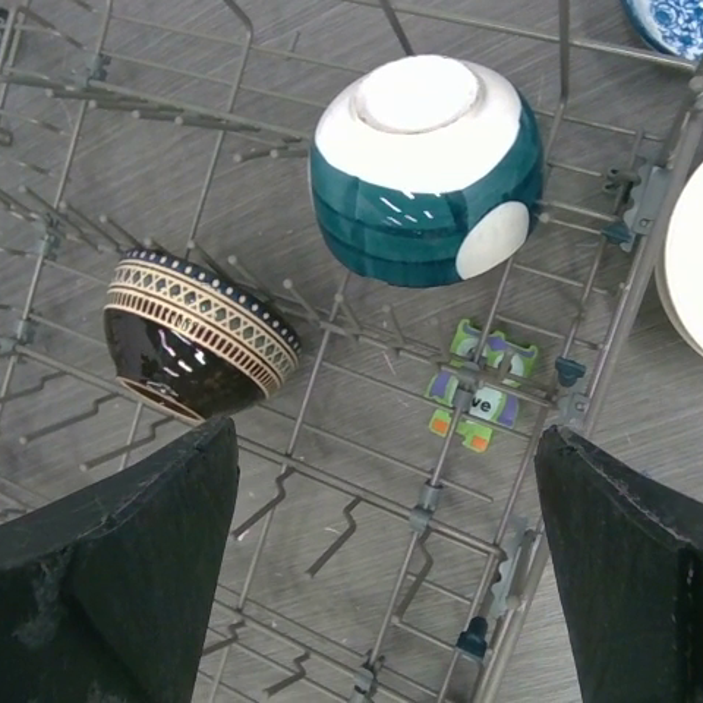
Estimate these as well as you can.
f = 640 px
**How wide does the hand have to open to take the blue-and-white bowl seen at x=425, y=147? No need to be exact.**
102 millimeters

